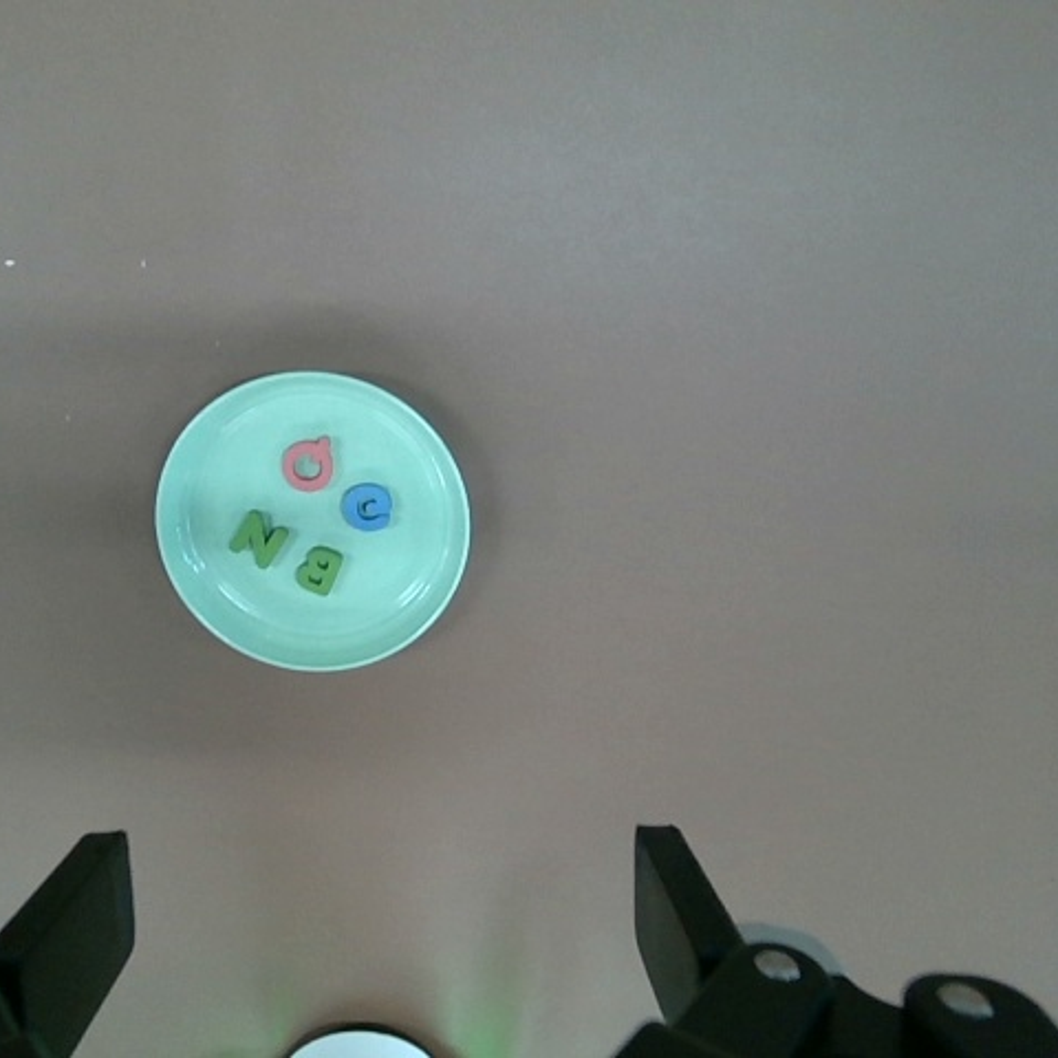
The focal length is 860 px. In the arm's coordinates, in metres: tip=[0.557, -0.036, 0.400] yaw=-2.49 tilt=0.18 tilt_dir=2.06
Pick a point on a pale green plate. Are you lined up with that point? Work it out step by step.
Pale green plate: at (397, 578)
Where the gripper would land: (433, 448)
Error right in the picture ≈ -0.025 m
Error up in the picture ≈ -0.092 m
Picture right, in the arm's axes = (cos(yaw), sin(yaw)) = (cos(-2.49), sin(-2.49)) = (-0.795, -0.606)
Picture up, in the arm's axes = (-sin(yaw), cos(yaw)) = (0.606, -0.795)
Move = error right * picture right + error up * picture up = -0.025 * (-0.795, -0.606) + (-0.092) * (0.606, -0.795) = (-0.036, 0.088) m
New position = tip + move = (0.557, -0.036) + (-0.036, 0.088) = (0.521, 0.052) m
Distance to move = sqrt((-0.036)^2 + 0.088^2) = 0.095 m
Lined up (within 0.02 m)? 0.095 >= 0.02, so no
